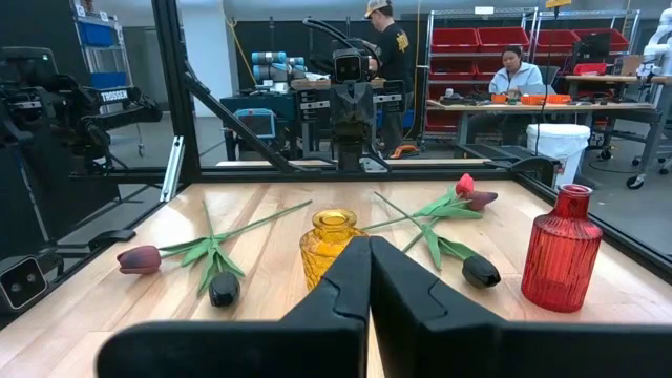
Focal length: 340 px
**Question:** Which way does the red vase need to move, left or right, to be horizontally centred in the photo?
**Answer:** left

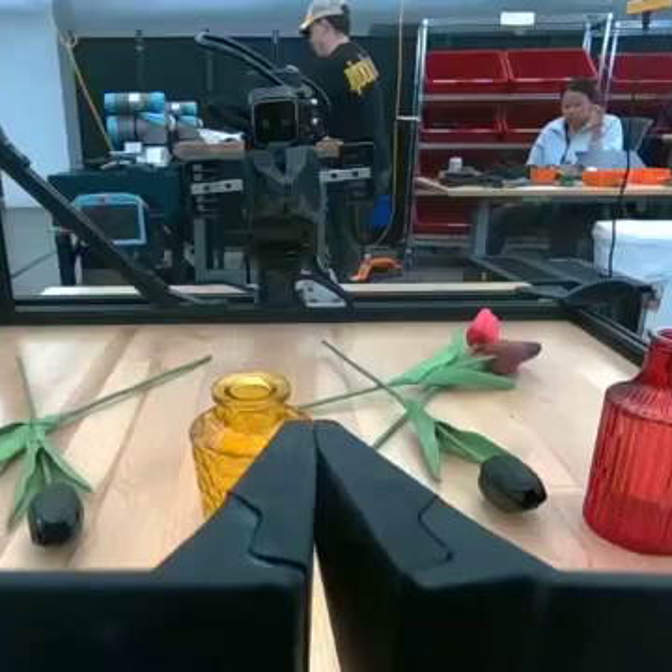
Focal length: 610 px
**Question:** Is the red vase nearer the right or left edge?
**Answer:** right

